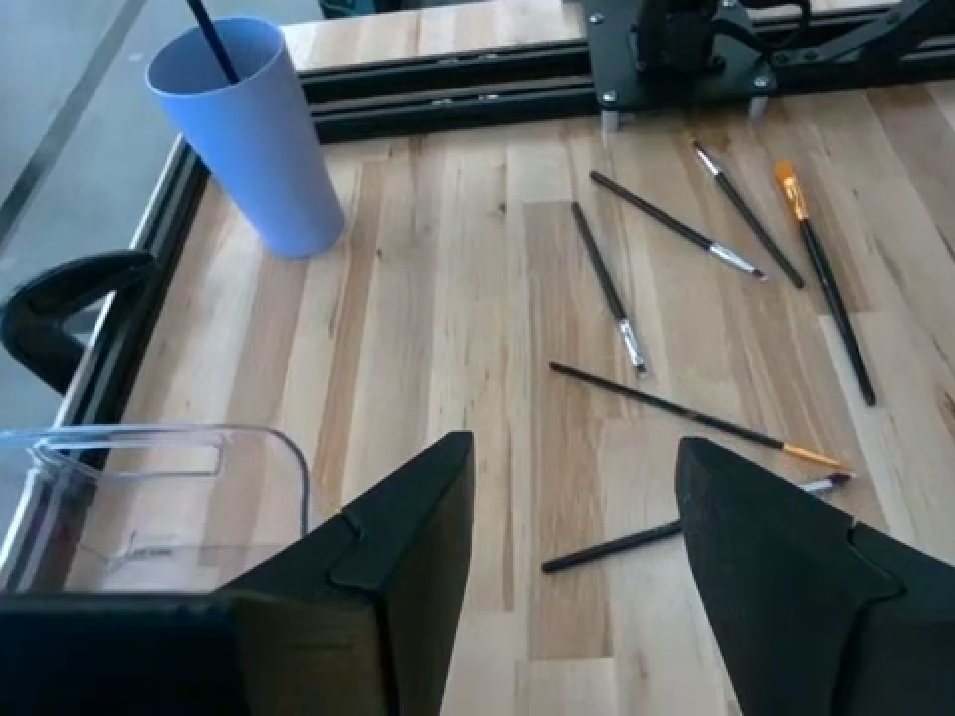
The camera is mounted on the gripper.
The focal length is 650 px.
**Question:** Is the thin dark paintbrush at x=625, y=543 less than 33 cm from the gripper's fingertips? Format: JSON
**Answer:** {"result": true}

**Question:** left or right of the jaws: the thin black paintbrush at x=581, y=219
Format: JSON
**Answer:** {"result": "right"}

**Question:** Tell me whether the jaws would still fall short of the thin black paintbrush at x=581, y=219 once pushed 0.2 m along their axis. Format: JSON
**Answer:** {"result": true}

